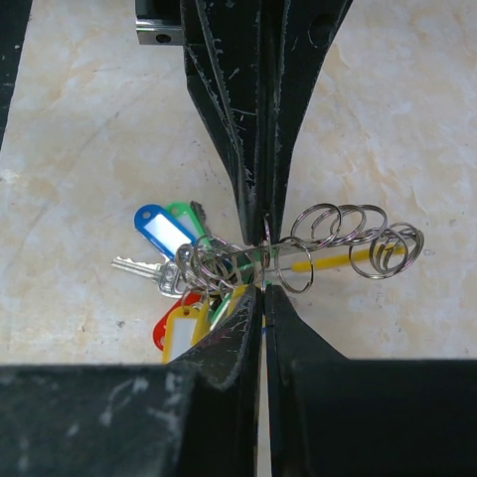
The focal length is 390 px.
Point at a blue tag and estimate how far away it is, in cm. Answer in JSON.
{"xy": [154, 223], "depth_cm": 25.6}
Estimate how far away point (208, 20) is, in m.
0.10
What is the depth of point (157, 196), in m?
0.27
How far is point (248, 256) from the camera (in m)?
0.16
